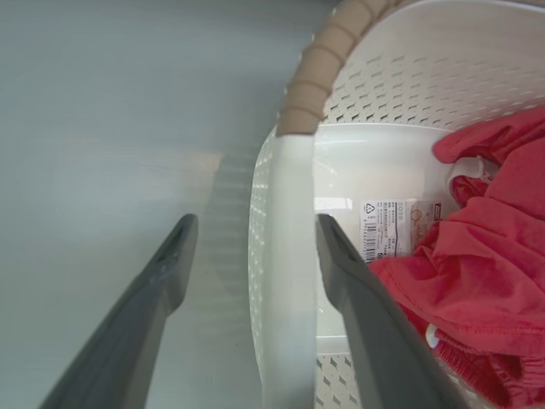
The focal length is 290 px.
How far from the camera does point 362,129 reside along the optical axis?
0.210m

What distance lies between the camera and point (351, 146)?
21.0 centimetres

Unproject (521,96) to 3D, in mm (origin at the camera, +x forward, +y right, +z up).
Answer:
(184, 155, 67)

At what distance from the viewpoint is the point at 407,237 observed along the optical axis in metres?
0.219

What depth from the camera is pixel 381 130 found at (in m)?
0.214

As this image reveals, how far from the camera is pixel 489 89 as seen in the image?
177 mm

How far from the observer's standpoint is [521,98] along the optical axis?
18.5 centimetres

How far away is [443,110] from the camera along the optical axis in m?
0.200

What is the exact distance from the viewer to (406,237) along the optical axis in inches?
8.59

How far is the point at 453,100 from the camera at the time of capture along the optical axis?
0.617 ft

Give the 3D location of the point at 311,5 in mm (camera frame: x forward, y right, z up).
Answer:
(221, 29, 149)
